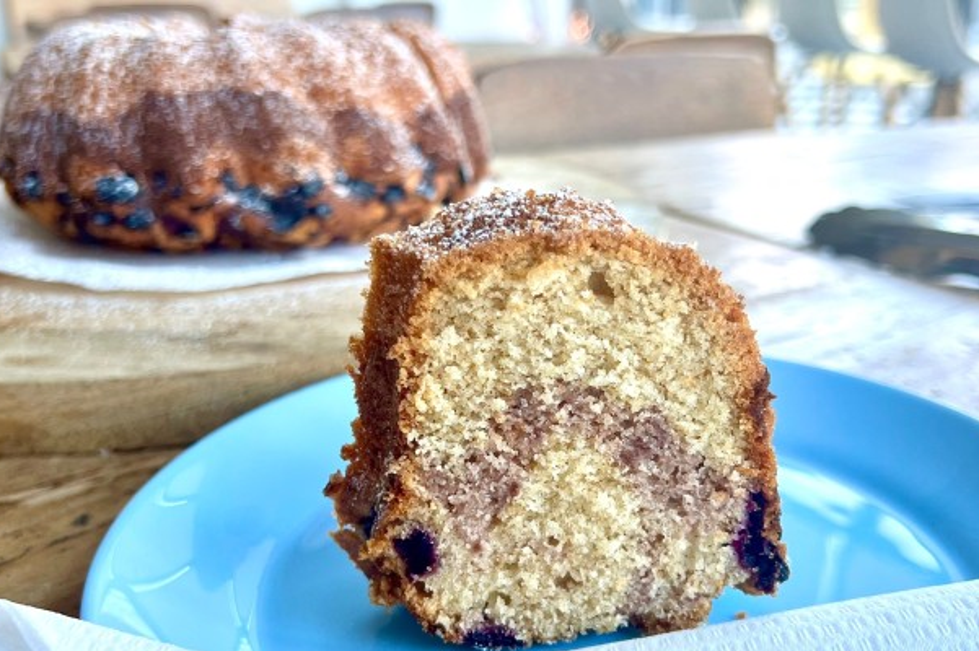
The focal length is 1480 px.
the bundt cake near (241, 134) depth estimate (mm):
715
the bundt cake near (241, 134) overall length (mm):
235
